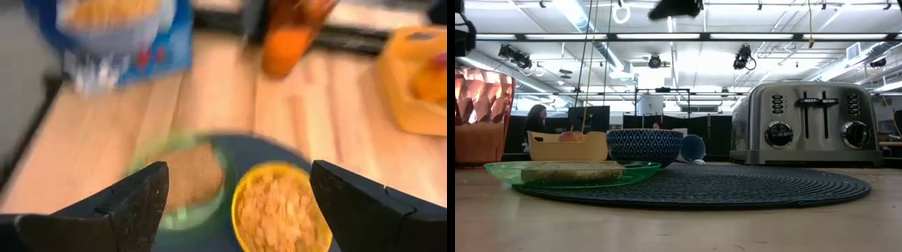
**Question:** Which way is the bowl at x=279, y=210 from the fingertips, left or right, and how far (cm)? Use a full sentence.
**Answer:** Relative to the jaws, the side-to-side position of the bowl at x=279, y=210 is 6.1 centimetres right.

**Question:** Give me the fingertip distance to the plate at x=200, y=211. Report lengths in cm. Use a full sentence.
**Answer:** The separation between the fingertips and the plate at x=200, y=211 measures 21.6 centimetres.

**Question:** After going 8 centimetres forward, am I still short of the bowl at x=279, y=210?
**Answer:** Yes.

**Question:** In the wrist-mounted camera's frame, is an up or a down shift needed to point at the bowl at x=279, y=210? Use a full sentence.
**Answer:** The gripper, to aim squarely at the bowl at x=279, y=210, must move in the image down.

